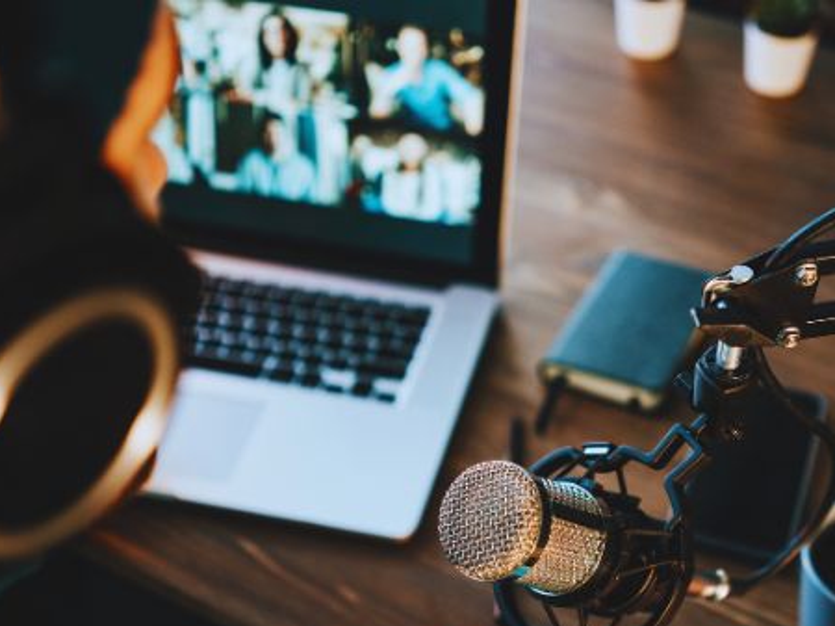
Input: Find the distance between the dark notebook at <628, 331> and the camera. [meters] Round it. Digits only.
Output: 1.16
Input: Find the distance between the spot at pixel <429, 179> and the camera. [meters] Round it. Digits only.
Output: 1.16
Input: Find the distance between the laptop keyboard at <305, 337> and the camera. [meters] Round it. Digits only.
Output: 1.18
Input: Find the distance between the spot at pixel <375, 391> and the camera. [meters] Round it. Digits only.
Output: 1.15
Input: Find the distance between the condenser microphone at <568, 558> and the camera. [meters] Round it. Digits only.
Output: 0.79
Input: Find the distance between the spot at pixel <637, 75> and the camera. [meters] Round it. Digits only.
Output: 1.49
